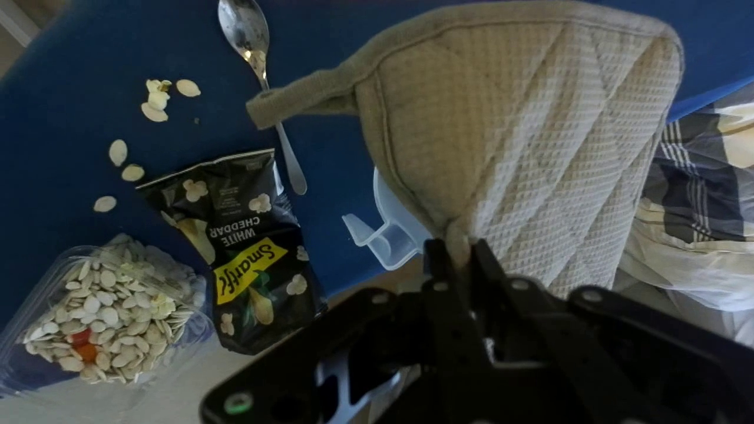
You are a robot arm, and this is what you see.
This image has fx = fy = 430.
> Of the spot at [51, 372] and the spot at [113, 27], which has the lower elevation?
the spot at [113, 27]
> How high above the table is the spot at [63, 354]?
4.3cm
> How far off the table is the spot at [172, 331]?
3.2cm
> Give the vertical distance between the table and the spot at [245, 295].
8.2cm
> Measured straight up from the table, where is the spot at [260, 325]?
9.3cm
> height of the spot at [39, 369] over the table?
3.8cm
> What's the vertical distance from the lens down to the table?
37.7cm
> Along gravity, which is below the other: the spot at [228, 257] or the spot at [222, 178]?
the spot at [222, 178]
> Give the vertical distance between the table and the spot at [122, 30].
0.0cm
